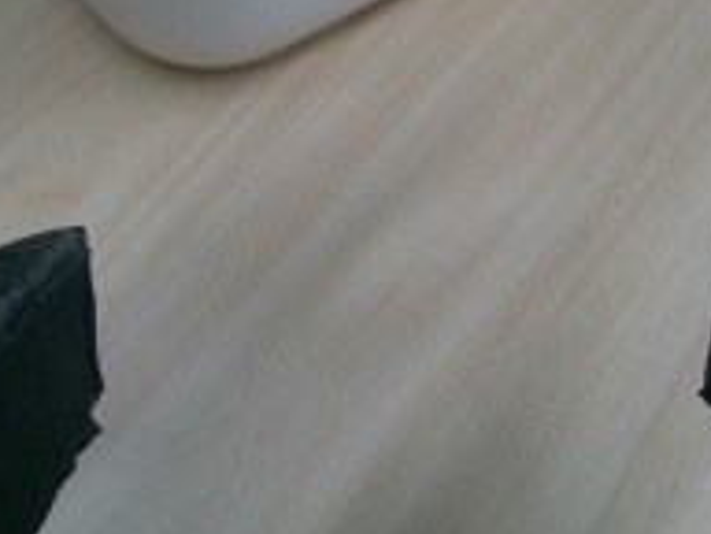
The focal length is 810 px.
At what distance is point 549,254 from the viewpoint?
0.182m

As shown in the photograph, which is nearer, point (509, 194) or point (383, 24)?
point (509, 194)

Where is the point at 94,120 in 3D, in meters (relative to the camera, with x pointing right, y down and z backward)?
(-0.066, -0.037, -0.199)

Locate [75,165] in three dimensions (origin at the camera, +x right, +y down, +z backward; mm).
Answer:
(-68, -25, -193)

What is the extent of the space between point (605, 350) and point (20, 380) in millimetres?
128

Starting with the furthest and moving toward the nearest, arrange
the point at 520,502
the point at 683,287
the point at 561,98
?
1. the point at 561,98
2. the point at 683,287
3. the point at 520,502

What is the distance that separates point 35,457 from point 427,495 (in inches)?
3.75

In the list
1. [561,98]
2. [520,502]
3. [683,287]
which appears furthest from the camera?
[561,98]

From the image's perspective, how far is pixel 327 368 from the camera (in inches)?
6.69

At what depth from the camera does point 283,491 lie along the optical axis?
0.159 m

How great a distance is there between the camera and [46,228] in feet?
0.610

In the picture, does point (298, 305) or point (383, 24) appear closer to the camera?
point (298, 305)

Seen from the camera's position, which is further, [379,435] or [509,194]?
[509,194]

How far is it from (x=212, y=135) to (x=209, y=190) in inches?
0.64

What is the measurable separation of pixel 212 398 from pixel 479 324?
5.8cm

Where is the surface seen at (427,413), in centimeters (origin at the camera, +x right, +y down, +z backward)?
(1.5, 2.9, -16.6)

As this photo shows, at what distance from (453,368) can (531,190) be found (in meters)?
0.048

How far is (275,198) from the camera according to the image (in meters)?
0.189

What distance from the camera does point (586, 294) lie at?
0.177 metres

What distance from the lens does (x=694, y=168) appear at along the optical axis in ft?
0.629

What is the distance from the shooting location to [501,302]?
17.7 cm

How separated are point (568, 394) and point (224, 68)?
0.117 meters

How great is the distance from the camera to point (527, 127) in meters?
0.197
